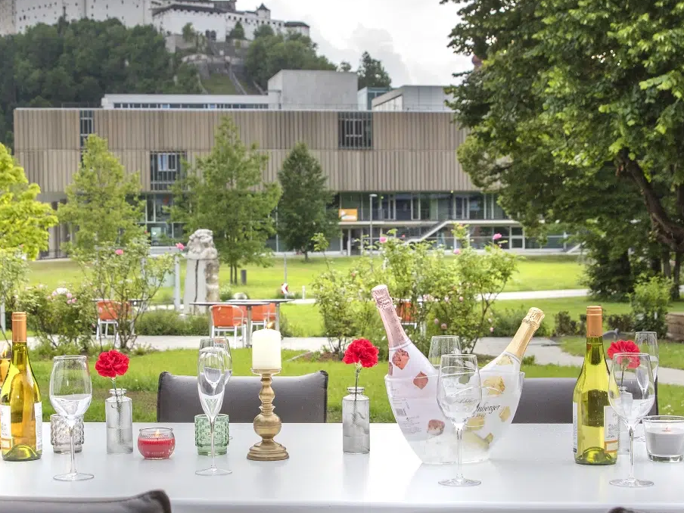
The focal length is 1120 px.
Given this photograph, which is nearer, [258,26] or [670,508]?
[670,508]

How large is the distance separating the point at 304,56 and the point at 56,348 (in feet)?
33.1

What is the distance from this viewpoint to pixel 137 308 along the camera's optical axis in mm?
9172

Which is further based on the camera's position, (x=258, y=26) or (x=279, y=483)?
(x=258, y=26)

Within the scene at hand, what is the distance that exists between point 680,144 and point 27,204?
10026 millimetres

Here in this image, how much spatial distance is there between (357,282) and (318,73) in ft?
32.4

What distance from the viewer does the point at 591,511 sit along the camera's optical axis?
4.81ft

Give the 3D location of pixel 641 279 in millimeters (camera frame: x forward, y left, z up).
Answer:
(12758, -3316, -275)

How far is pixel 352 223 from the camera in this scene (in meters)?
16.7

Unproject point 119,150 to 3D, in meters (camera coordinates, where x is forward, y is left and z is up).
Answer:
(17.06, 3.42, 1.62)

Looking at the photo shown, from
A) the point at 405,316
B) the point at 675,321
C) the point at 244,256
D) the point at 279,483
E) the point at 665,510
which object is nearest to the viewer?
the point at 665,510

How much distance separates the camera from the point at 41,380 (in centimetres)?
757

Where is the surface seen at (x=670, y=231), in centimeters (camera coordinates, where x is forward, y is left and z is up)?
(1231, -349, 25)

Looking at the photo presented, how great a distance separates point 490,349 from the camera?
30.5ft

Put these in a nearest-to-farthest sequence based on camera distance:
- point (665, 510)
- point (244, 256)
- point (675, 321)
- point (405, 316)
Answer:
point (665, 510)
point (405, 316)
point (675, 321)
point (244, 256)

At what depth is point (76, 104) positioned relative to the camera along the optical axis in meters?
16.7

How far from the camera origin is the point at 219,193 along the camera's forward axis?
51.6 feet

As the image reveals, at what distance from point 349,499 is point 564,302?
13.5m

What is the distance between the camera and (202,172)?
16.3 m

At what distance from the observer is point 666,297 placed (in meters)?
10.8

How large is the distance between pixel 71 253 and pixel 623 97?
587 cm

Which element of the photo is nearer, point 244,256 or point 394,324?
point 394,324

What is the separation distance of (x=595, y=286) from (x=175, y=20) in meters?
7.07
